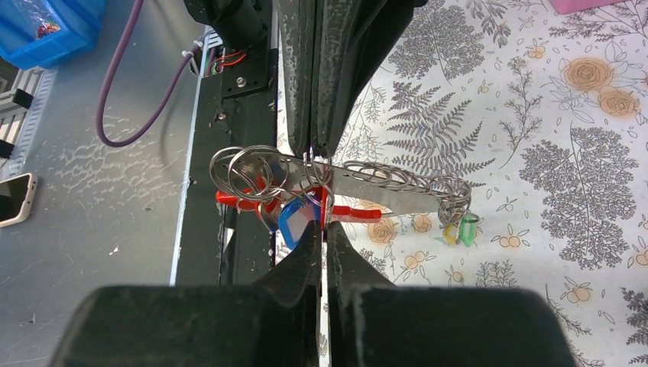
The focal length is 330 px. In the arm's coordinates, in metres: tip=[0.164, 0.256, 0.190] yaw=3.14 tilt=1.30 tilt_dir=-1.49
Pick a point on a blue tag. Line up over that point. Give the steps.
Blue tag: at (300, 212)
Going straight down, the gripper lands at: (325, 227)
Gap right in the picture ~ -0.006 m
Gap up in the picture ~ 0.002 m
Picture right, in the arm's axes = (cos(yaw), sin(yaw)) = (cos(3.14), sin(3.14)) = (-1.000, 0.002)
Picture up, in the arm's axes = (-sin(yaw), cos(yaw)) = (-0.002, -1.000)
Move = gap right * picture right + gap up * picture up = -0.006 * (-1.000, 0.002) + 0.002 * (-0.002, -1.000) = (0.006, -0.002) m
New position = tip + move = (0.164, 0.256) + (0.006, -0.002) = (0.170, 0.254) m
Length of the move = sqrt(0.006**2 + (-0.002)**2) = 0.006 m
Lined up before moving (within 0.02 m)? 0.006 < 0.02, so yes
